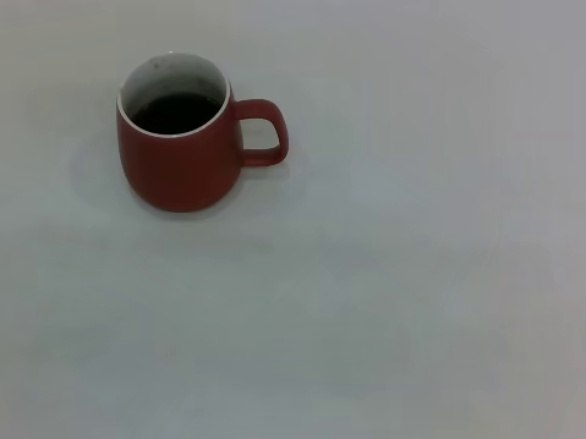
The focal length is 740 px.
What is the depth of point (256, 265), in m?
0.549
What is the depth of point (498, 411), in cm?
48.8
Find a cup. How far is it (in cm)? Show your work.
Location: (176, 152)
Opposite edges: (149, 60), (230, 189)
Size in pixels = √((230 − 149)² + (189 − 60)²) = 152 px
Actual size ≈ 11.1 cm
Depth = focal length × actual size / size in pixels = 740 × 11.1 / 152 = 54.0 cm
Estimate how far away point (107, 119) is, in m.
0.624
